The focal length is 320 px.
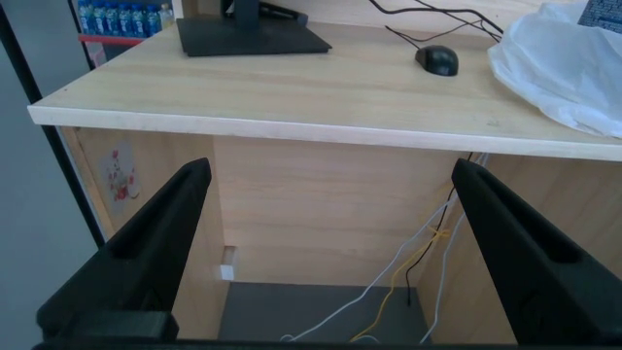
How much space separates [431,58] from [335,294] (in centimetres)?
91.4

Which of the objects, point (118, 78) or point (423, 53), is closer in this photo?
point (118, 78)

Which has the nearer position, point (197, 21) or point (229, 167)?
point (197, 21)

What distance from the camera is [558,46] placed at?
13.68 inches

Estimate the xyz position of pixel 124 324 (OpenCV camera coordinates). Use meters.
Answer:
(-0.036, 0.028, 0.062)

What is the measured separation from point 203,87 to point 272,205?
61.3cm

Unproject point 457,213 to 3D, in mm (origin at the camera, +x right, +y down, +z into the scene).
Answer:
(453, 95, 932)

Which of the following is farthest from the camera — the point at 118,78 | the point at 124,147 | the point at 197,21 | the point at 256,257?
the point at 256,257

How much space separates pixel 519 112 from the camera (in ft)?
1.20

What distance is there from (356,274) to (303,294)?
0.21 meters

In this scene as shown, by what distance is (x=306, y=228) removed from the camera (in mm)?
1016

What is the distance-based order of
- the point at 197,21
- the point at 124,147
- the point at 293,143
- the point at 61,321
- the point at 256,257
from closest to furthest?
the point at 61,321
the point at 124,147
the point at 197,21
the point at 293,143
the point at 256,257

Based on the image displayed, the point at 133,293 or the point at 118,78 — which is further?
the point at 118,78

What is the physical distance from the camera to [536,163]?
65.6 centimetres

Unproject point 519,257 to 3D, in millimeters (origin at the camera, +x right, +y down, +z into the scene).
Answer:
(61, 22, 88)

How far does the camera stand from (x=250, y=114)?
0.32 metres

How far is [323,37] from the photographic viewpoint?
54.2cm

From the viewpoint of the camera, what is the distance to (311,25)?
59.9cm

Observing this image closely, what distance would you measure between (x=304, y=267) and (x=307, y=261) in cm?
4.2

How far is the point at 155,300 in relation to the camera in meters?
0.08

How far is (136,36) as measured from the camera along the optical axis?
120.4 centimetres

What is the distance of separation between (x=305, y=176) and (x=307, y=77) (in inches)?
19.22

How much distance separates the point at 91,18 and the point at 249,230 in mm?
1019
